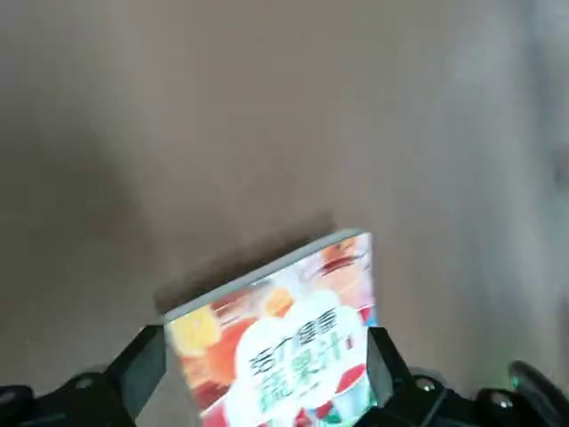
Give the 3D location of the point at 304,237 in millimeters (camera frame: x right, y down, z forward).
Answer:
(16, 17, 308)

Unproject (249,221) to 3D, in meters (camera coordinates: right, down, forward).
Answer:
(-0.029, 0.003, 0.277)

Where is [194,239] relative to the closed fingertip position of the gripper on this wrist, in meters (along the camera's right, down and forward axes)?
(-0.059, -0.035, 0.096)

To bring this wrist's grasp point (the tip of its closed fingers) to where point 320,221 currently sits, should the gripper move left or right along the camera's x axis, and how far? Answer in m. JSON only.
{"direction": "right", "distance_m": 0.040}

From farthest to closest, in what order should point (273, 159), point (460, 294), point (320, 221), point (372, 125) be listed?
point (460, 294), point (372, 125), point (320, 221), point (273, 159)

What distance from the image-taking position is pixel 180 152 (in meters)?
0.244

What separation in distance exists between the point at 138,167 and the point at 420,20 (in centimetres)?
36.0

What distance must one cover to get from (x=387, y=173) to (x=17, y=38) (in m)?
0.314

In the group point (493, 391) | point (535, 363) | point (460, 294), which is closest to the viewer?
point (493, 391)

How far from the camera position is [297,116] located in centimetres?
29.9

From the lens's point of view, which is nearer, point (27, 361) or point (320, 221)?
point (27, 361)

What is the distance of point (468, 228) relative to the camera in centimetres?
45.4

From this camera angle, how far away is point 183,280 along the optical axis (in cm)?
24.9

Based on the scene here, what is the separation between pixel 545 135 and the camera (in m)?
0.584

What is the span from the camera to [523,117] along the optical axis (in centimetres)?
53.7

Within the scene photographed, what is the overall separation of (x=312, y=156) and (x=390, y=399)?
0.797 ft

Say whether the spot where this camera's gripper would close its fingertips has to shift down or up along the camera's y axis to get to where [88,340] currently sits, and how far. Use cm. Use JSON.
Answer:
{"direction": "down", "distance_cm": 2.6}

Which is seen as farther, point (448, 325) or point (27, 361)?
point (448, 325)

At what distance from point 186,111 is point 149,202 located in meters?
0.070

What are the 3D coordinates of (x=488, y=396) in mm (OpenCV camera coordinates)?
(54, 47, 91)

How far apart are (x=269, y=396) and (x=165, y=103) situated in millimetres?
237

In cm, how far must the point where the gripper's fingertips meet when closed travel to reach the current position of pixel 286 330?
12.7

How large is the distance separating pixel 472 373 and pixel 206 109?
1.560 feet

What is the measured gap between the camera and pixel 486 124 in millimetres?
477

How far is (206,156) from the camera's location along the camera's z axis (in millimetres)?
255

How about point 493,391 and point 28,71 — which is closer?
point 493,391

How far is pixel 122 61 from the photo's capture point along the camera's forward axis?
0.729 ft
